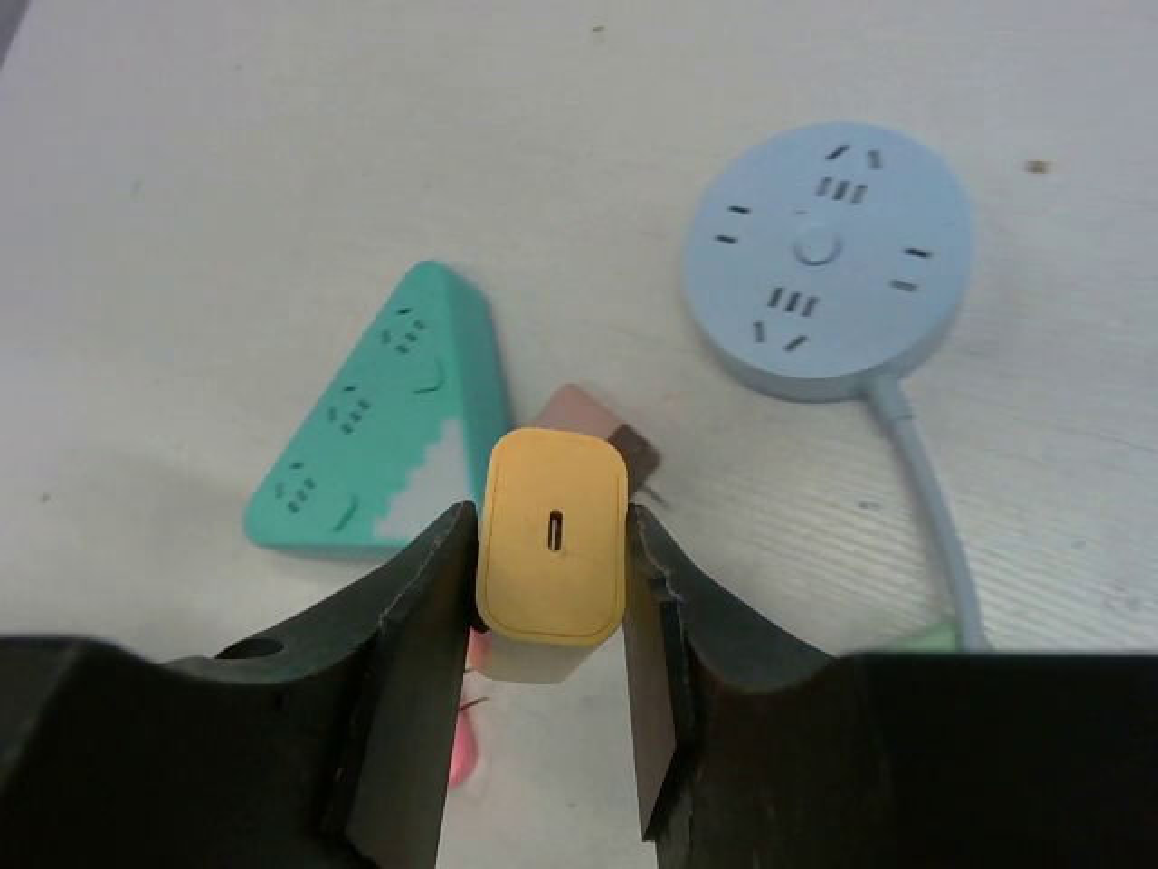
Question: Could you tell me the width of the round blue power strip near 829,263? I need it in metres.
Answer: I'd say 0.098m.

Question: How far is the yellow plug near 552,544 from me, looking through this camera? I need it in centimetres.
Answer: Depth: 13.4cm.

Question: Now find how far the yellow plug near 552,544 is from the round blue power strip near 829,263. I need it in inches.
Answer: Around 6.7in.

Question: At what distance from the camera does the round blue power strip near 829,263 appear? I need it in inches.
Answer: It's about 9.9in away.

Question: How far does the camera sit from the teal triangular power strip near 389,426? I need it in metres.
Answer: I'd say 0.291m.

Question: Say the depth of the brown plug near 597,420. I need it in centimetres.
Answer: Close to 27.3cm.

